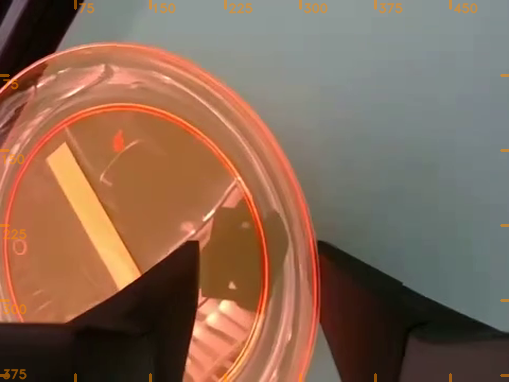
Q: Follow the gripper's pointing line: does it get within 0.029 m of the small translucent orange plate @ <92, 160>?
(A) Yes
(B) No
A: (B)
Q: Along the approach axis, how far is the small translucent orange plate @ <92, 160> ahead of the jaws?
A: 0.019 m
